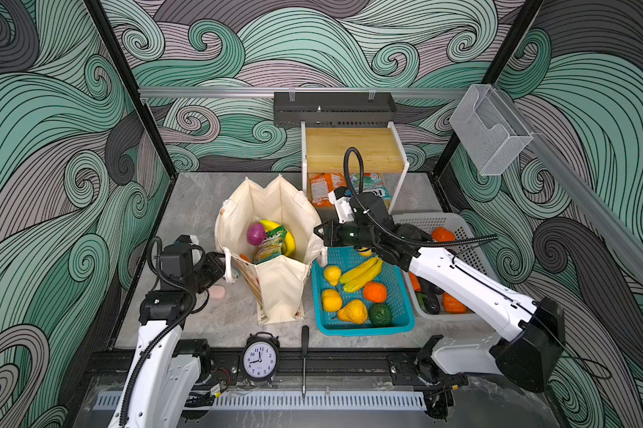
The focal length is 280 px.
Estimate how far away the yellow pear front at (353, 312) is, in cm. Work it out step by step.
True size ≈ 8.6 cm
Edge pixels: (338, 312), (368, 312)
Size in pixels = 368 − 338 = 30 px
Distance = focal length × true size / size in pixels = 280 × 8.6 / 30 = 80.3 cm
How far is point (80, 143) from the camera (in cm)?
74.2
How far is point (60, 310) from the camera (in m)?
0.68
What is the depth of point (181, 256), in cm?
57.7
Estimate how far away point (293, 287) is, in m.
0.73
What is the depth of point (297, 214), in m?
0.81
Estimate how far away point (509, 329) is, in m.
0.42
